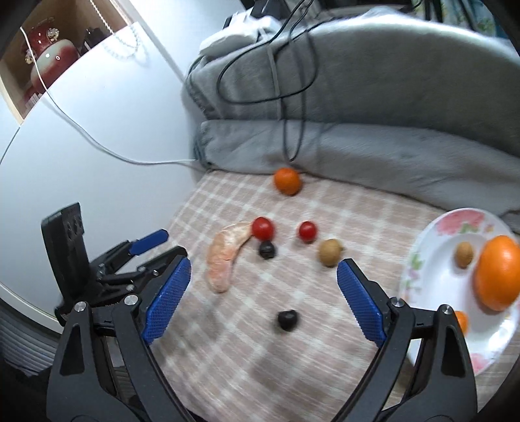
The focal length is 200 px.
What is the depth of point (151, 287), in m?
0.078
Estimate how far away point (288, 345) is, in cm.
17.4
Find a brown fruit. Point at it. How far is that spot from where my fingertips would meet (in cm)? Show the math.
Where the fingertips would meet: at (263, 260), depth: about 12.9 cm
Brown fruit: at (329, 252), depth: about 19.8 cm
Forward = object depth - fingertip depth = 19.8 - 12.9 = 6.9 cm
Right of the fingertips: about 7.0 cm
Down from the fingertips: about 1.4 cm
Distance = sqrt(forward^2 + right^2 + down^2) = sqrt(6.9^2 + 7.0^2 + 1.4^2) = 9.9 cm
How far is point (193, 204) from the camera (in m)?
0.390
